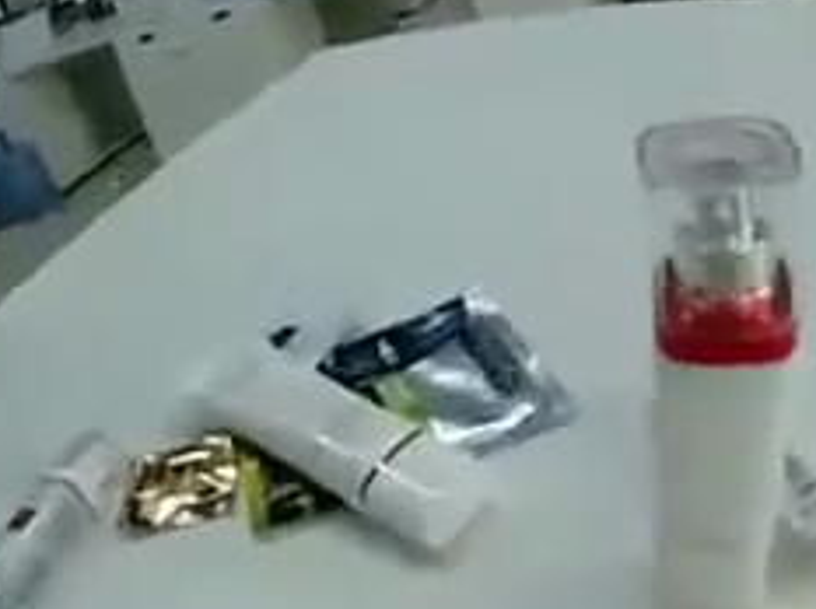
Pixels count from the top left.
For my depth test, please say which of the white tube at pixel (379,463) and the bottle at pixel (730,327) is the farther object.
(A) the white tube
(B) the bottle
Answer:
(A) the white tube
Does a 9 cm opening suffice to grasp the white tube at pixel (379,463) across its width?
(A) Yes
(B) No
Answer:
(A) Yes
